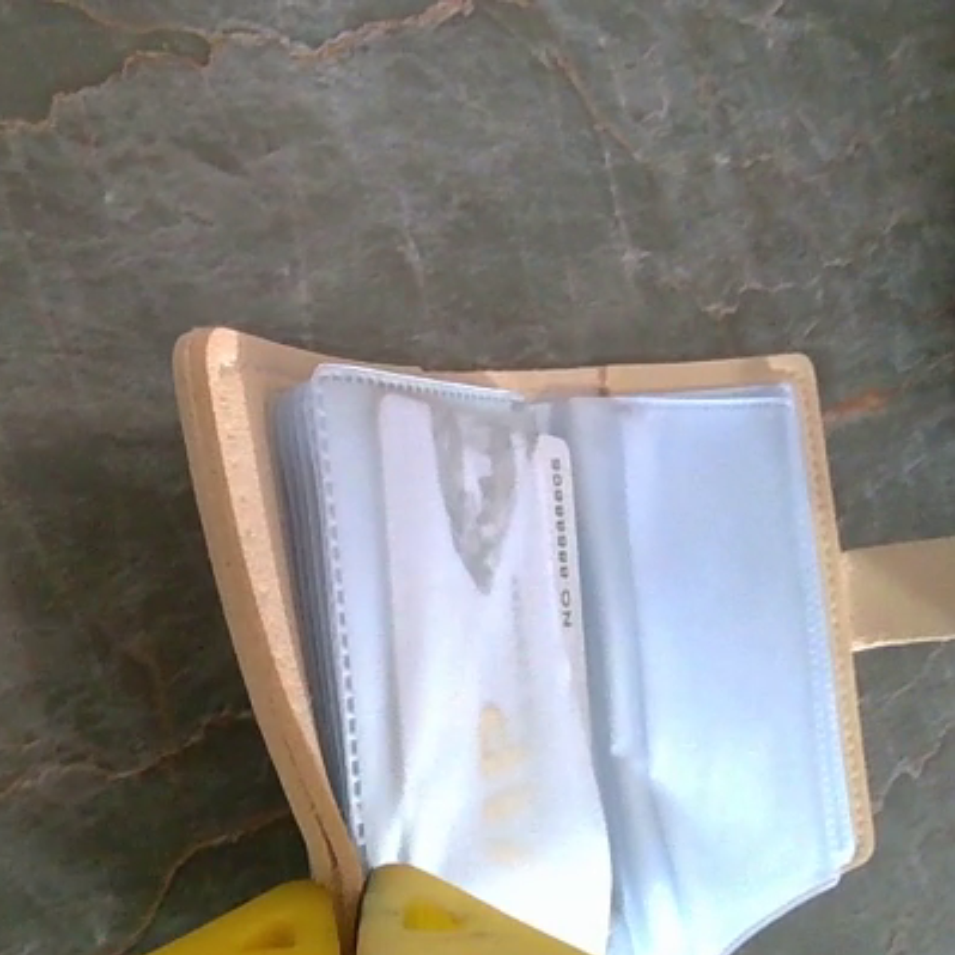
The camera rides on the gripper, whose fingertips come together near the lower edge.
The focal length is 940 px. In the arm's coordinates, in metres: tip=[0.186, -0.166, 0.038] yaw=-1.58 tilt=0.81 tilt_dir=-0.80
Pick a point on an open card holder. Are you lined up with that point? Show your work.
Open card holder: at (704, 625)
Spot straight below the gripper: (224, 871)
Error right in the picture: about 0.093 m
Error up in the picture: about 0.032 m
Picture right, in the arm's axes = (cos(yaw), sin(yaw)) = (cos(-1.58), sin(-1.58)) = (-0.009, -1.000)
Picture up, in the arm's axes = (-sin(yaw), cos(yaw)) = (1.000, -0.009)
Move = error right * picture right + error up * picture up = 0.093 * (-0.009, -1.000) + 0.032 * (1.000, -0.009) = (0.031, -0.093) m
Target = tip + move = (0.186, -0.166) + (0.031, -0.093) = (0.217, -0.259) m
Length of the move = sqrt(0.031^2 + (-0.093)^2) = 0.098 m
Lined up (within 0.02 m)? 0.098 >= 0.02, so no
